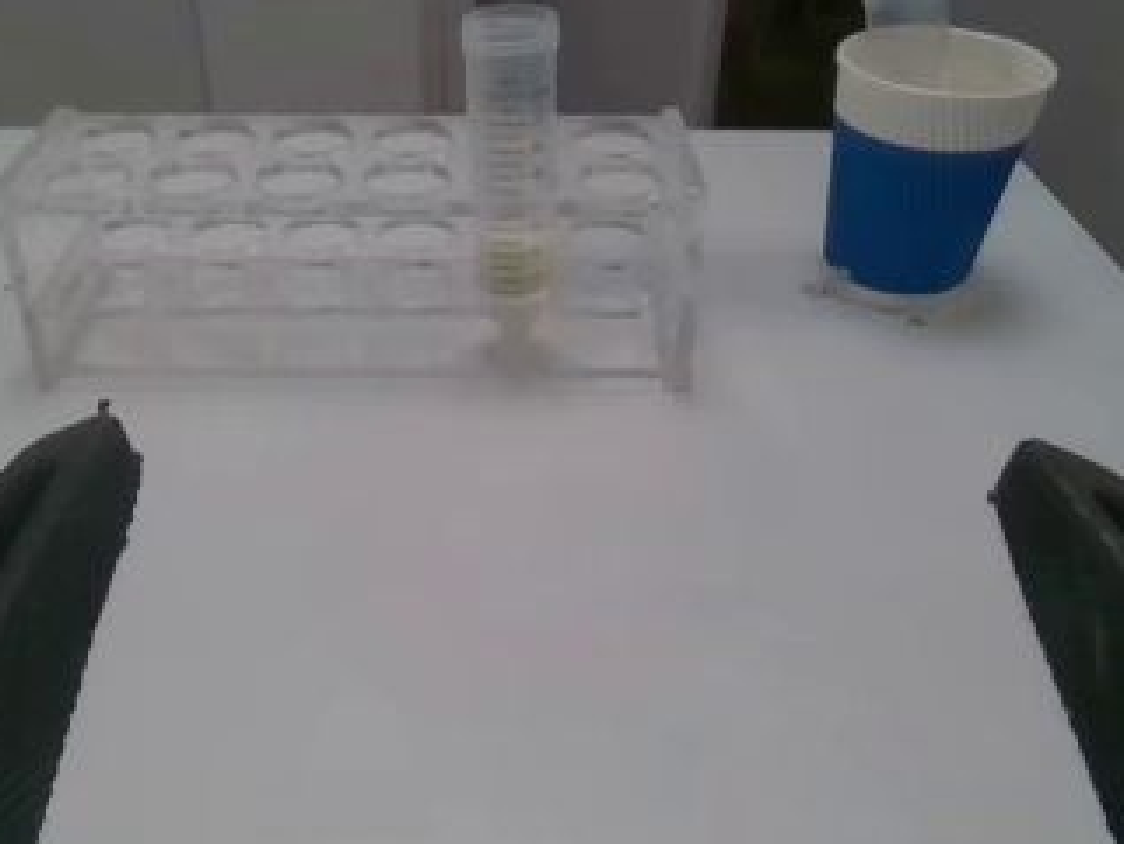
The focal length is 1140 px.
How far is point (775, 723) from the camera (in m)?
0.29
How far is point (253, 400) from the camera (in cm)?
40.8
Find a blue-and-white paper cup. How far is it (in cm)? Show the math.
Position in the image: (894, 236)
Endpoints: (931, 294), (949, 29)
Apparent span = √((949 − 931)² + (294 − 29)²) = 266 px
Physical span ≈ 10.1 cm
Depth = focal length × physical span / apparent span = 1140 × 10.1 / 266 = 43.3 cm
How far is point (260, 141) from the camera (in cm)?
42.2
